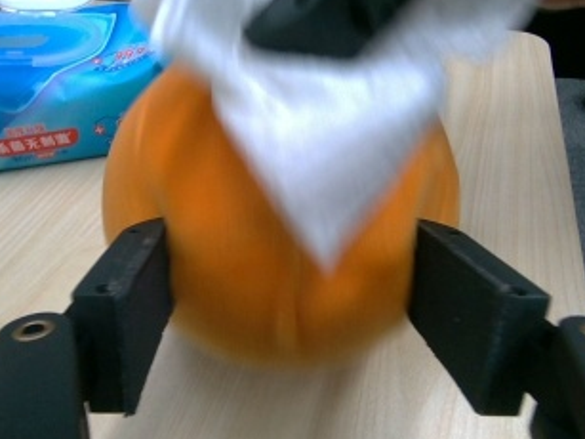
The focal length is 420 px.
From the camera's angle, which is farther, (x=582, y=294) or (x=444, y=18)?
(x=582, y=294)

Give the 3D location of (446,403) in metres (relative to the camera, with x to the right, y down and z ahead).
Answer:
(0.061, 0.073, 0.171)

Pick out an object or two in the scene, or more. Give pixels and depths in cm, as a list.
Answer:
- round orange fruit (229, 239): 8.3 cm
- white wipe (324, 134): 7.7 cm

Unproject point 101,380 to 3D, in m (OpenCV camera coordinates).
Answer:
(-0.032, 0.027, 0.067)

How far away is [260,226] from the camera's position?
8.2 centimetres

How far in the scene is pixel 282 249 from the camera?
85mm

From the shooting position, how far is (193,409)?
16.7 cm

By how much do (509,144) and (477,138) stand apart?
0.064 feet

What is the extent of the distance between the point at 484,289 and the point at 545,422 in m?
0.022

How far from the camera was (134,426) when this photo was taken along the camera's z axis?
162 millimetres

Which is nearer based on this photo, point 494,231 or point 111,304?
point 111,304

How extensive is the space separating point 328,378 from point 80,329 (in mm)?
132

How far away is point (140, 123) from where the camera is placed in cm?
9.0

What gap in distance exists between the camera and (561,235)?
0.755 feet

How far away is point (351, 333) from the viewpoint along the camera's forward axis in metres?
0.109

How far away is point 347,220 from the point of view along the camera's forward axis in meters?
0.087

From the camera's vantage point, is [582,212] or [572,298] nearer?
[572,298]

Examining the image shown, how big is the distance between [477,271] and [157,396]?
0.145 meters
